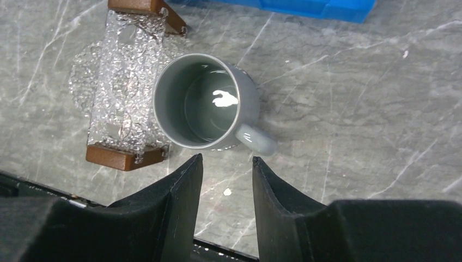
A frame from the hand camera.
### Give the horizontal offset in the image from the fingertips to the grey mug @ 206,94.
Close to 1.3 inches to the left.

### With 2.4 inches more along my pointing direction, would I still be short of the grey mug @ 206,94? True or false?
true

